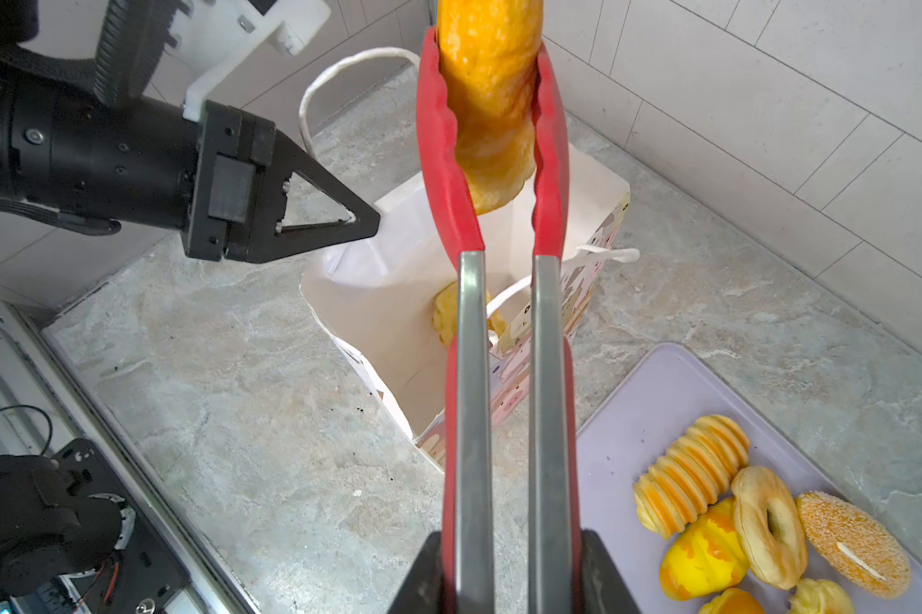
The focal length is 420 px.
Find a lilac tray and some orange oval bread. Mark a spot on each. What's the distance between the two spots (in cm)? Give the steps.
Lilac tray: pixel (669, 391), depth ≈ 51.1 cm
Orange oval bread: pixel (681, 485), depth ≈ 43.7 cm
Difference in the image plane ≈ 7.9 cm
Depth difference = 51.1 - 43.7 = 7.4 cm
Straight-line distance = √(difference in the image plane² + depth difference²) = √(7.9² + 7.4²) = 10.8 cm
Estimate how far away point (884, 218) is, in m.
0.50
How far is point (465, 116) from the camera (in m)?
0.13
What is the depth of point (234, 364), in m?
0.50
